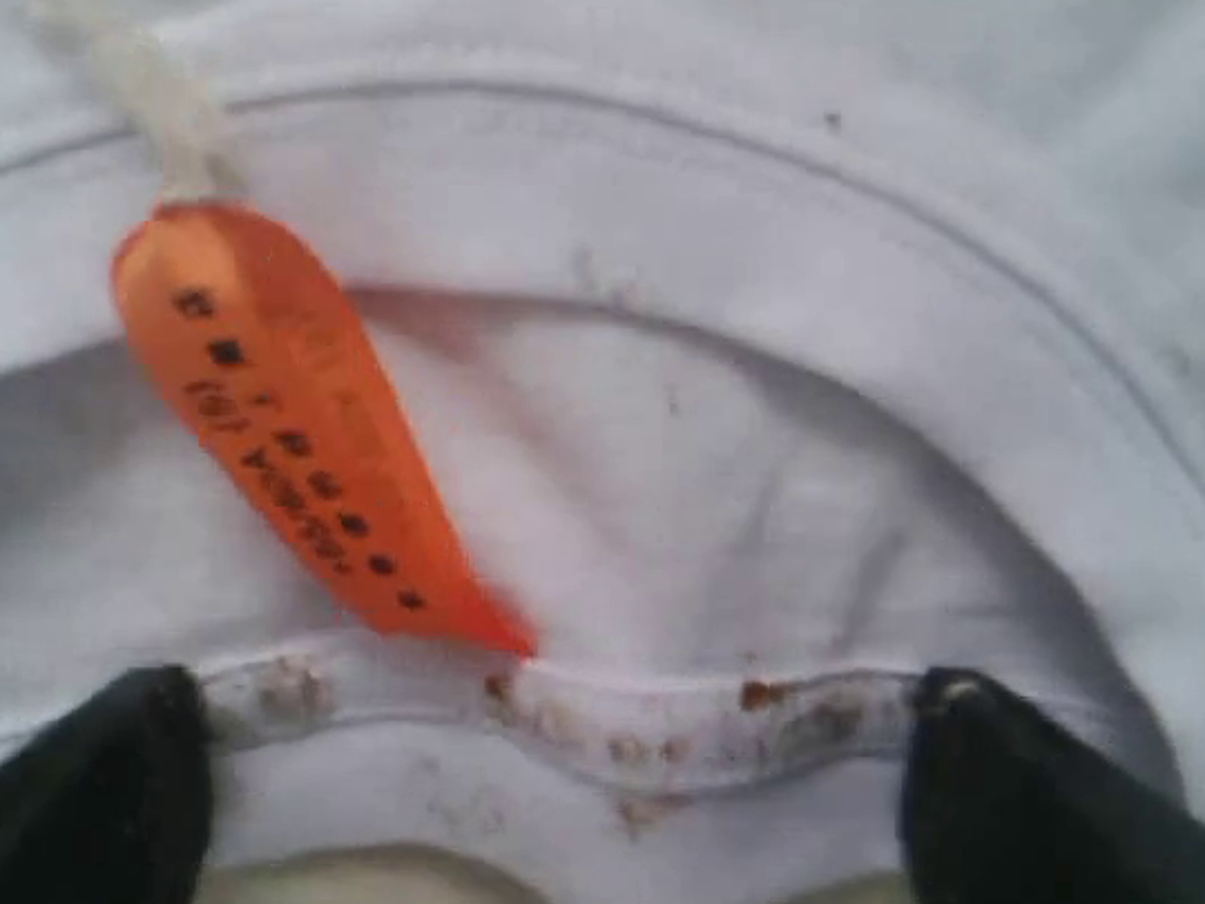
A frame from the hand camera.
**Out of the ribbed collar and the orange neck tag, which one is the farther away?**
the ribbed collar

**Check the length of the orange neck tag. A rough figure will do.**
approximately 5cm

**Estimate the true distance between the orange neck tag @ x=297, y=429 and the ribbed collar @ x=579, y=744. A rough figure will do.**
approximately 5cm

